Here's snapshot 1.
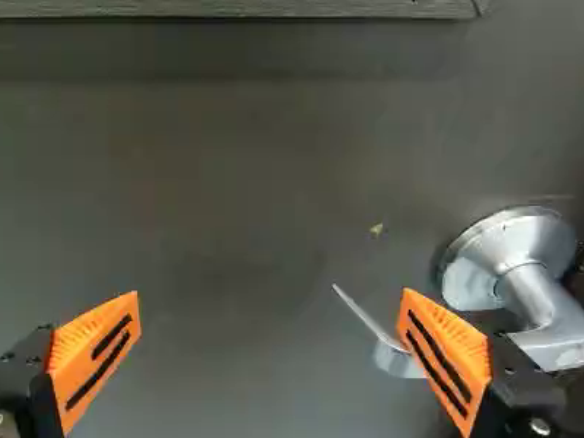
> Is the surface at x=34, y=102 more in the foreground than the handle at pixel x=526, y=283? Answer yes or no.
Yes.
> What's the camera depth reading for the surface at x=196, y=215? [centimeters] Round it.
19 cm.
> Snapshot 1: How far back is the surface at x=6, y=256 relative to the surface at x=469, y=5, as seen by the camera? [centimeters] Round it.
4 cm.
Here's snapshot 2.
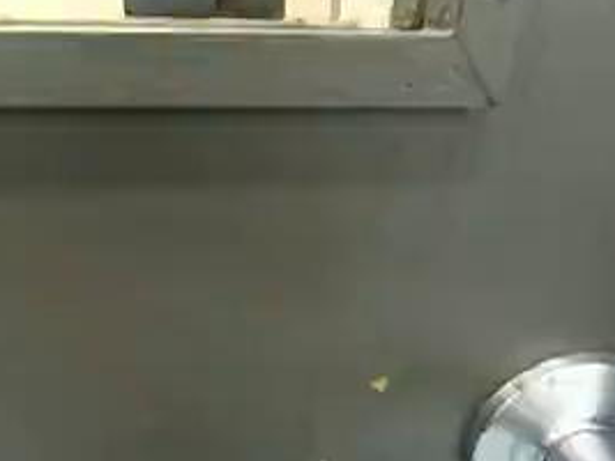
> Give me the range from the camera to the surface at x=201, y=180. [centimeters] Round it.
20 cm.
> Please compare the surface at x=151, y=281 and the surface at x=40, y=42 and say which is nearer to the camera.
The surface at x=40, y=42.
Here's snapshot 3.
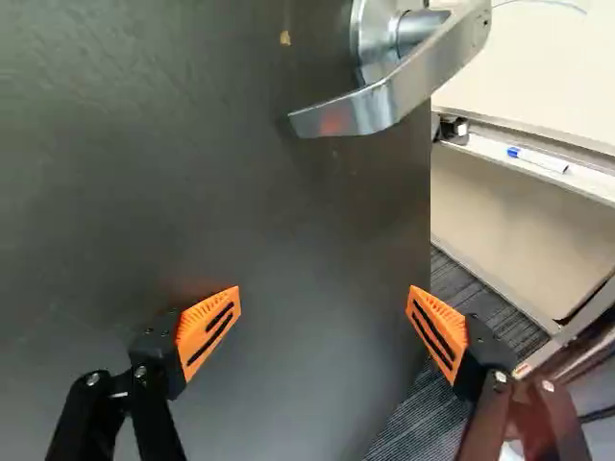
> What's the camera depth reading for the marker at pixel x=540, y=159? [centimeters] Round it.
46 cm.
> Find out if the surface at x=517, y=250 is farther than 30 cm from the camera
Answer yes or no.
Yes.
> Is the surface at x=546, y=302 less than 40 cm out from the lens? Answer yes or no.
No.
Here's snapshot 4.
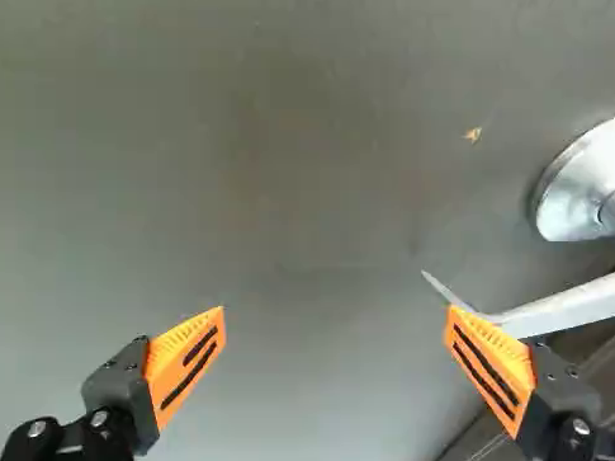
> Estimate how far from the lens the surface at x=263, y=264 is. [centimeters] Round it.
20 cm.
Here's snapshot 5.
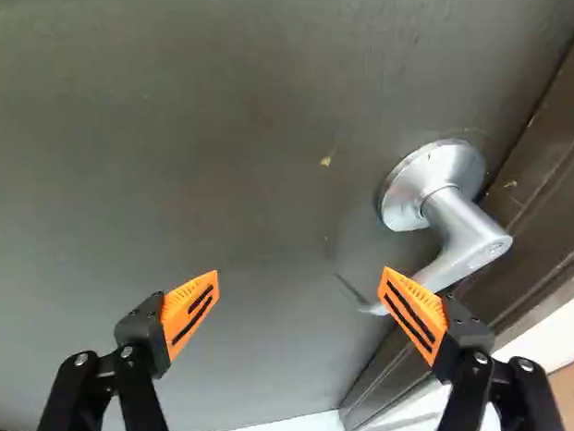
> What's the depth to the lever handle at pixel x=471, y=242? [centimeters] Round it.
13 cm.
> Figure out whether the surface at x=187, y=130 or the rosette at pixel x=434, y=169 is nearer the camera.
The surface at x=187, y=130.
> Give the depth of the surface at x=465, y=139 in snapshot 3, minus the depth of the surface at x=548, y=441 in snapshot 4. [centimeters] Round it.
50 cm.
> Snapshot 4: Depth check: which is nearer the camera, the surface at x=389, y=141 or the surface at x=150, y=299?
The surface at x=389, y=141.
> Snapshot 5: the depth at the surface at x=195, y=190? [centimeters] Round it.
16 cm.
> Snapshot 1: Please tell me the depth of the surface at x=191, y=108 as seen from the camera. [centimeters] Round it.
16 cm.
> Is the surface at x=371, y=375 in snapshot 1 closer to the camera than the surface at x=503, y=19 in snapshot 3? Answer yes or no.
Yes.
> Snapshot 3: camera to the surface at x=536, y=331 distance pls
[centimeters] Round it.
78 cm.
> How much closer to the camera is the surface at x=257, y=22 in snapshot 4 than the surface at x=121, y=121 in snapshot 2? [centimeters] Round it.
6 cm.
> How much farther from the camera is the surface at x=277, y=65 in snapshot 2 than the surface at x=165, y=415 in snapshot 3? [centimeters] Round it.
10 cm.
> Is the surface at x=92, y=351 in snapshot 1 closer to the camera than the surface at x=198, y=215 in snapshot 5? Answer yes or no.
Yes.
